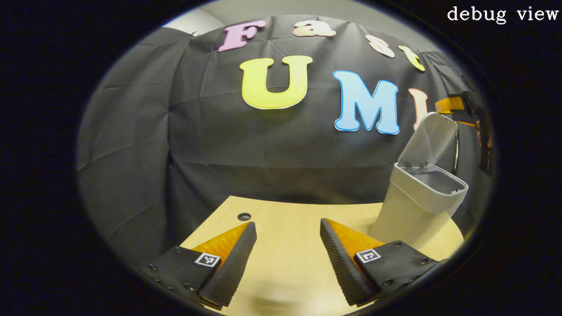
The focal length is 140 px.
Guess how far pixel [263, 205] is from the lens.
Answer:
63.5 cm
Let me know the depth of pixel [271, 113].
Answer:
58.4 cm
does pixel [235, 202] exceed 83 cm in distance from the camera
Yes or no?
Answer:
no
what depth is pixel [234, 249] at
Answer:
8.3 cm
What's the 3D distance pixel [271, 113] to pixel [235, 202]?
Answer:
51.1 cm
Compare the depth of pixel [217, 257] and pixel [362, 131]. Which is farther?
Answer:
pixel [362, 131]
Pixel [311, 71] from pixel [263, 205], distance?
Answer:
74.7 cm
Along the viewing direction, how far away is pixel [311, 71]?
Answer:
51.1 cm
